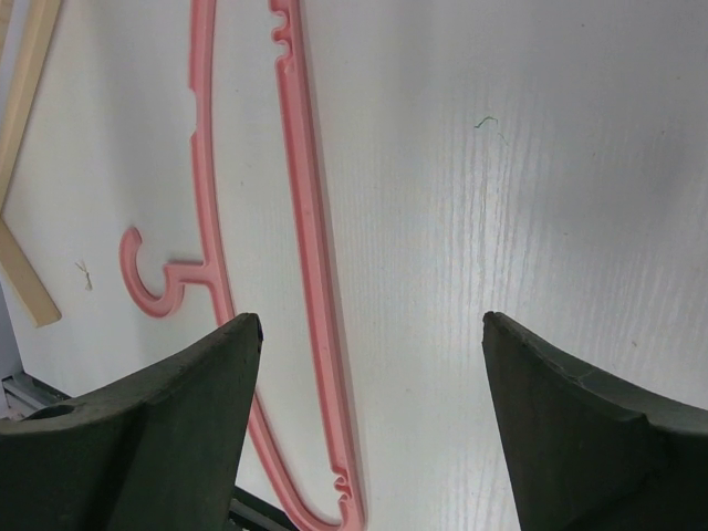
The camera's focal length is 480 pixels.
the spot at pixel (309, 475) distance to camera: 359 millimeters.
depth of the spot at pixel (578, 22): 188 millimeters.
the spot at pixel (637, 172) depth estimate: 189 millimeters.
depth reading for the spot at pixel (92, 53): 372 millimeters.
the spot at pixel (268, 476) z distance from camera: 379 millimeters.
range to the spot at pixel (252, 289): 338 millimeters.
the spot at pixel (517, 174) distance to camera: 216 millimeters.
